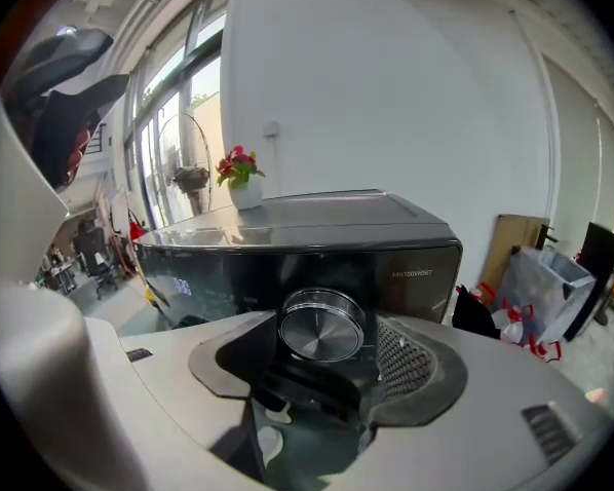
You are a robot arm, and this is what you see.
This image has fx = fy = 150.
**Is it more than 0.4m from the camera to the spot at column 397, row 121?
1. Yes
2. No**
1.

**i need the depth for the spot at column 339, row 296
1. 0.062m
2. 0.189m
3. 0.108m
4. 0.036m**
3.

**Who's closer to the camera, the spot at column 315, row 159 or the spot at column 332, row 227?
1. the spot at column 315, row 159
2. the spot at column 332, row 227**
2.

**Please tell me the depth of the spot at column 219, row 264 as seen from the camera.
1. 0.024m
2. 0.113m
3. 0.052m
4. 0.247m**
2.

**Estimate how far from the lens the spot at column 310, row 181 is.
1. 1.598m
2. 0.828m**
2.

